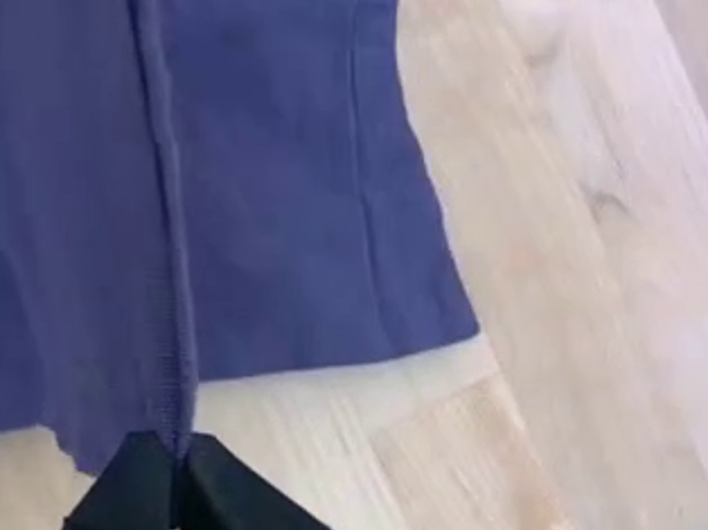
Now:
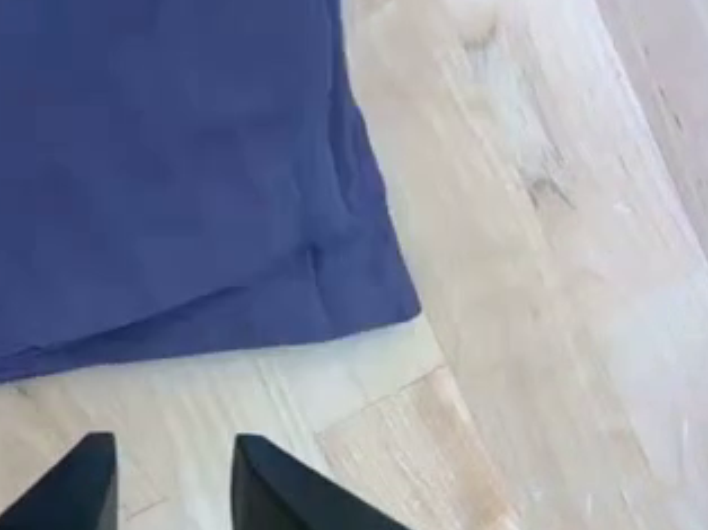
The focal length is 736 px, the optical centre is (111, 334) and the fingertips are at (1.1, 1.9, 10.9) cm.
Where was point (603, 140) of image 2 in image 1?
[667, 156]
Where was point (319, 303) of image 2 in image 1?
[379, 324]
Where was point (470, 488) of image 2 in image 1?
[523, 496]
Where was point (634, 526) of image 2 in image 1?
out of view
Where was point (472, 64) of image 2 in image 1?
[535, 80]
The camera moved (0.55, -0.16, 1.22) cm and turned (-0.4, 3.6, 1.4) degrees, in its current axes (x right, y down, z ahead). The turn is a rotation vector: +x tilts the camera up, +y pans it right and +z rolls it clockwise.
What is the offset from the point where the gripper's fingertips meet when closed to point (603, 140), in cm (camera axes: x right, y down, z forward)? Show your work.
Match in image 1: (667, 156)
Lens distortion: small
Corrected for the turn = (667, 156) rotated by (0.4, -3.6, -1.4) degrees = (594, 146)
Parallax in x = 594 - 603 = -9 px, too small to triangulate
Depth by eye ≈ 22.5 cm
Right of the camera ≈ 15.2 cm
Down from the camera ≈ -6.0 cm
From the fingertips = (right, down, depth) - fingertips = (15.2, -6.0, 22.5) - (1.1, 1.9, 10.9) = (14.1, -7.9, 11.6) cm
Between the fingers? no
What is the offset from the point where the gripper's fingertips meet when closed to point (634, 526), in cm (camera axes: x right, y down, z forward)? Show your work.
Match in image 1: out of view, so can't triangulate
Depth by eye ≈ 22.6 cm
Right of the camera ≈ 16.3 cm
Down from the camera ≈ 6.0 cm
From the fingertips = (right, down, depth) - fingertips = (16.3, 6.0, 22.6) - (1.1, 1.9, 10.9) = (15.2, 4.1, 11.7) cm
Between the fingers? no
